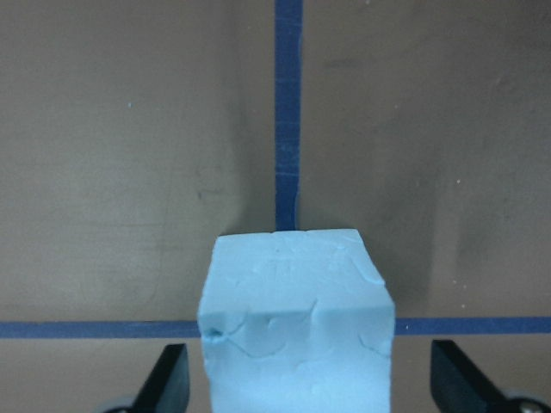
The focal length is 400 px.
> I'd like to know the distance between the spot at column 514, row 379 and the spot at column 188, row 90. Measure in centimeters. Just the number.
21.1
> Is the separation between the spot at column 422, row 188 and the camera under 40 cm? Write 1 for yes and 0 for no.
1
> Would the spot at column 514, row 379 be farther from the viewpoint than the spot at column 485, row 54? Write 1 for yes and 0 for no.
1
